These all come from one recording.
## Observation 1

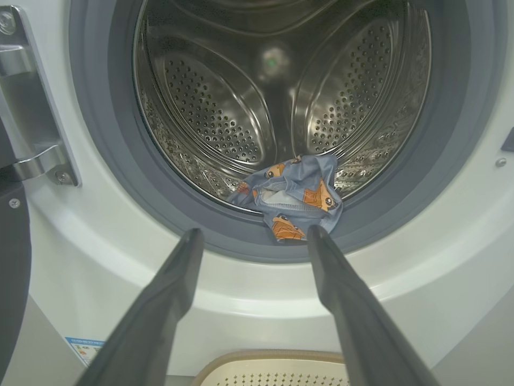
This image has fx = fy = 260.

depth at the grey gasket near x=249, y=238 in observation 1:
29.9 centimeters
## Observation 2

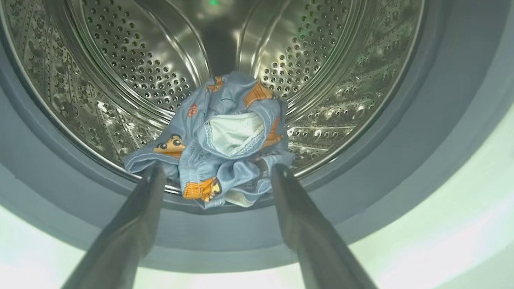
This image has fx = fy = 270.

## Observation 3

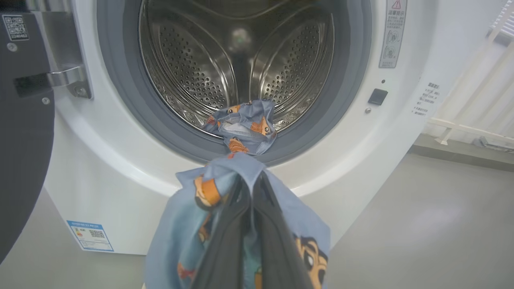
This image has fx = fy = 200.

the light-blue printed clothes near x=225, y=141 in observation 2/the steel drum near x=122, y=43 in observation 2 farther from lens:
the steel drum
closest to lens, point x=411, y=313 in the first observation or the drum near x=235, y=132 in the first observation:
point x=411, y=313 in the first observation
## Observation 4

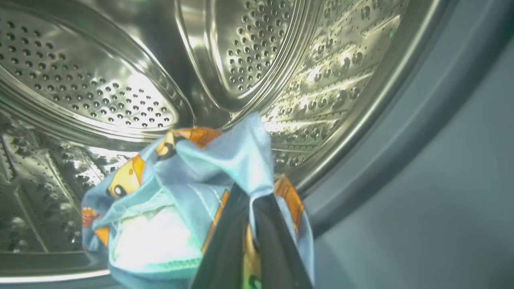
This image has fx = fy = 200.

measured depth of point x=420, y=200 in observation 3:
92.0 centimeters
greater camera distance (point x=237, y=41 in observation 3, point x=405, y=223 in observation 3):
point x=405, y=223 in observation 3
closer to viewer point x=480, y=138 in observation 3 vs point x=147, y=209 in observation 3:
point x=147, y=209 in observation 3
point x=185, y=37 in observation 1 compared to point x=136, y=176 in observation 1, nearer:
point x=136, y=176 in observation 1
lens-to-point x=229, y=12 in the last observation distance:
27.4 centimeters
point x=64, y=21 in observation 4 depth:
22.9 centimeters
